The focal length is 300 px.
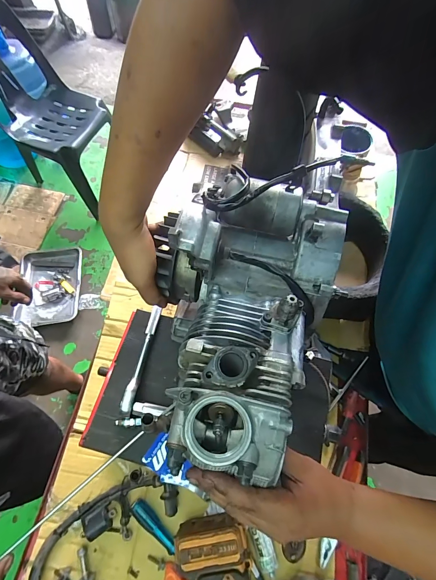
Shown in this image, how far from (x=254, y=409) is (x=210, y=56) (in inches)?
11.76

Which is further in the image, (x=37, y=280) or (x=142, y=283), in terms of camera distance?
(x=37, y=280)

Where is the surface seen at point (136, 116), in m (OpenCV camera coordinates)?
(-0.073, -0.157, 0.268)

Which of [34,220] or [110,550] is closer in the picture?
[110,550]

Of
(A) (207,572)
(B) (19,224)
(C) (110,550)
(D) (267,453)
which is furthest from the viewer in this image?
(B) (19,224)

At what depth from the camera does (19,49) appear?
1.479 meters

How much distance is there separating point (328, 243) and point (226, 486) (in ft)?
0.880

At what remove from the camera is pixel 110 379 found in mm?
479

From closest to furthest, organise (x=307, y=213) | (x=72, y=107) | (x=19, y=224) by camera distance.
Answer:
1. (x=307, y=213)
2. (x=72, y=107)
3. (x=19, y=224)

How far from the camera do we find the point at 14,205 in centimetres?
158.6

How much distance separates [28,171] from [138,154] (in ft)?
5.618

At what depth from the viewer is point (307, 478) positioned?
289mm

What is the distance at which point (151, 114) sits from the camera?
0.883 ft

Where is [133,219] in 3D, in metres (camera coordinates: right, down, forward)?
(-0.092, -0.078, 0.325)

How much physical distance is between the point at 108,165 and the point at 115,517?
0.588m

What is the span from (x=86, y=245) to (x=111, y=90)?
1208 millimetres

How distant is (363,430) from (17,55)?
212.8cm

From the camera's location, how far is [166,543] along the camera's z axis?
0.518m

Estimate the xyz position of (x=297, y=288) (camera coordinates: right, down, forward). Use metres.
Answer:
(0.093, -0.001, 0.347)

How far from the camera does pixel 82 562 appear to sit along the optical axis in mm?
509

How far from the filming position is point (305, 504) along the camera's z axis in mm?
266

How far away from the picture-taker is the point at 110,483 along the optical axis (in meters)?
0.563

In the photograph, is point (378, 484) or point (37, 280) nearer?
point (378, 484)
